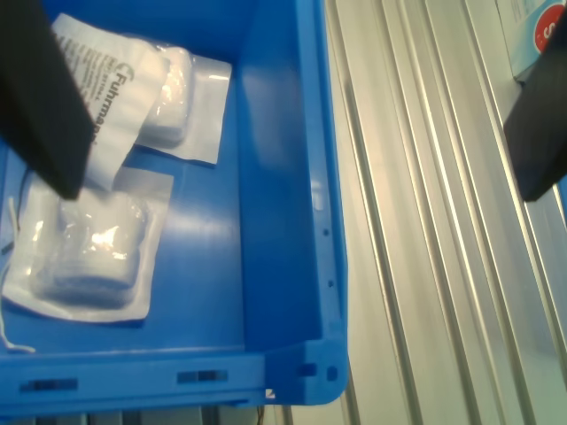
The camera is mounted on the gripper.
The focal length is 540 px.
(1) What's the camera depth reading for the spot at [50, 385]? Tell me briefly.
Solution: About 21.0 centimetres.
(2) Estimate the distance between the camera and the spot at [317, 379]. Tell me briefly.
Solution: Close to 19.6 centimetres.
(3) Checking: how far is the spot at [221, 175] from the spot at [317, 379]? Tell me briefly.
Solution: Somewhere around 16.8 centimetres.
(4) Now determine: the spot at [302, 199] or the spot at [337, 48], which is farther from the camera? Answer in a sentence.
Solution: The spot at [337, 48] sits farther back.
(5) Compute the depth of the spot at [173, 112] in camera coordinates. Tell me briefly.
Solution: Somewhere near 30.6 centimetres.
(6) How far off is the spot at [444, 274] from whoever took this picture? Tell me briefly.
Solution: Around 36.6 centimetres.
